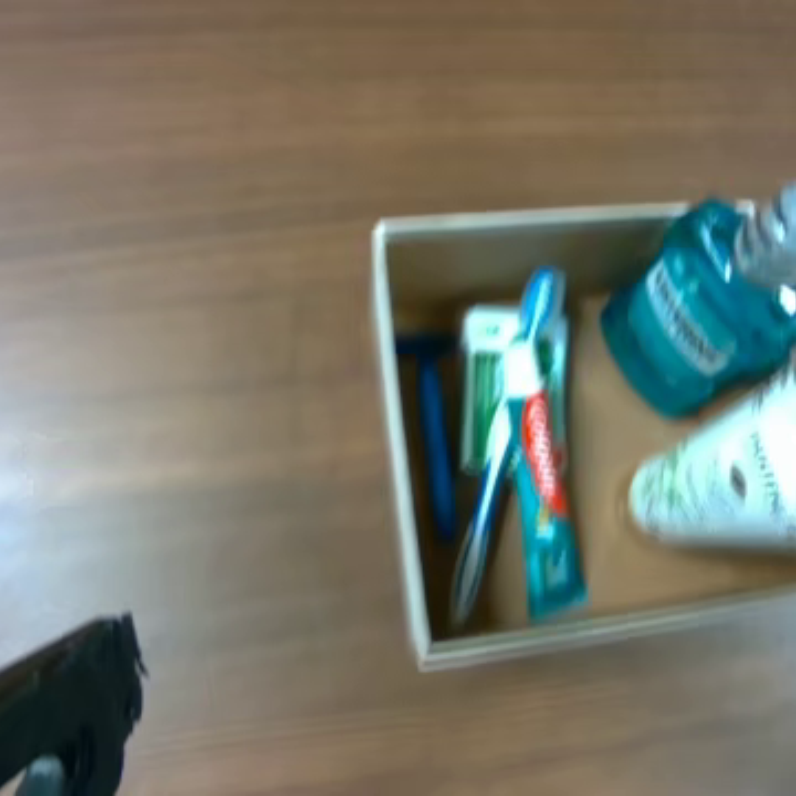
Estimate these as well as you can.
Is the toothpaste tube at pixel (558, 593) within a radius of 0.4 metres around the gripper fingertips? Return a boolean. True
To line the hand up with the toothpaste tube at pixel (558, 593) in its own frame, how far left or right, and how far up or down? Right: 0.037 metres / down: 0.187 metres
